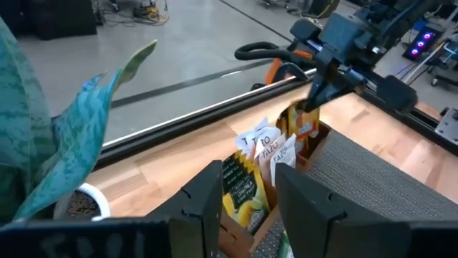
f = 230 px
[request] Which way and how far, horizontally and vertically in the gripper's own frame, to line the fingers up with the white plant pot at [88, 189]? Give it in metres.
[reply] left: 0.143 m / down: 0.068 m
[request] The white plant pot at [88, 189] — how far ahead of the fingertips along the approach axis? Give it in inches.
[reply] roughly 3.4 in
